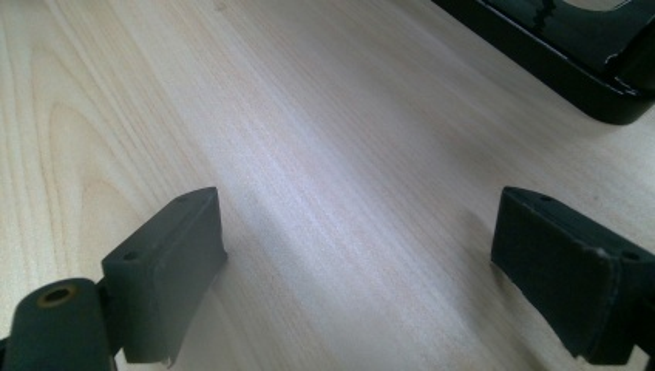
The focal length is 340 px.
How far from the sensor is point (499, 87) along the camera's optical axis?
0.431 ft

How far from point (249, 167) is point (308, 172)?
0.067ft

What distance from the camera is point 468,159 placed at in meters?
0.116

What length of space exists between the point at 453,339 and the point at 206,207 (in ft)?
0.237

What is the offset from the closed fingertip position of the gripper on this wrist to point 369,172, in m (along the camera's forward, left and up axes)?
(0.002, -0.006, 0.011)

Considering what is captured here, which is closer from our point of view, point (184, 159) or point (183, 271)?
point (183, 271)

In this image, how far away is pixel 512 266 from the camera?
3.18 inches

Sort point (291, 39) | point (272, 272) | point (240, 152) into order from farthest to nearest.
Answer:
point (291, 39), point (240, 152), point (272, 272)

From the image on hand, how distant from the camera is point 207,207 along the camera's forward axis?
0.079m

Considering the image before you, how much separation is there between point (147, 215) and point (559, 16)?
0.558ft

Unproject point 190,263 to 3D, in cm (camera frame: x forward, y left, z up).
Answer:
(7.1, 2.9, -1.7)

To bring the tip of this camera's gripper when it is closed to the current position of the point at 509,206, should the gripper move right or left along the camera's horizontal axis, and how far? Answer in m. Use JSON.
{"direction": "right", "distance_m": 0.035}

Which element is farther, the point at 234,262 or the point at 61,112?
the point at 61,112

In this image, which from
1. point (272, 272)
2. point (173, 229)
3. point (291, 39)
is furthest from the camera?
point (291, 39)

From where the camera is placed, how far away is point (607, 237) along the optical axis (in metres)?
0.063

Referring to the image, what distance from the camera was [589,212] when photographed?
0.106 metres

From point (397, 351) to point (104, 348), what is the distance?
0.068 metres

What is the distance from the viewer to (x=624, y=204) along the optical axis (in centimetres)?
10.7

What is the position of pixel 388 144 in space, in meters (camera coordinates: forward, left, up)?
(0.120, -0.022, 0.014)

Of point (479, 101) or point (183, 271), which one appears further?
point (479, 101)

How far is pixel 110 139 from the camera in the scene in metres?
0.123

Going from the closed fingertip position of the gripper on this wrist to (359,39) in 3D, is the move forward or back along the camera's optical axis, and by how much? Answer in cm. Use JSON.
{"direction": "forward", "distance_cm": 3.4}

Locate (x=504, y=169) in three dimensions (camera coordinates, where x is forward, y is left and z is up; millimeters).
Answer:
(114, -60, 5)

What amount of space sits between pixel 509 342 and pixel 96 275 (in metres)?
0.119

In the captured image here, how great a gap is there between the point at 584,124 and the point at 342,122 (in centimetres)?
8.9

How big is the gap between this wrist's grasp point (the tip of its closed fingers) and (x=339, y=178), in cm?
1.0

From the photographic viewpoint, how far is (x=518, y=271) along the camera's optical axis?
7.9 cm
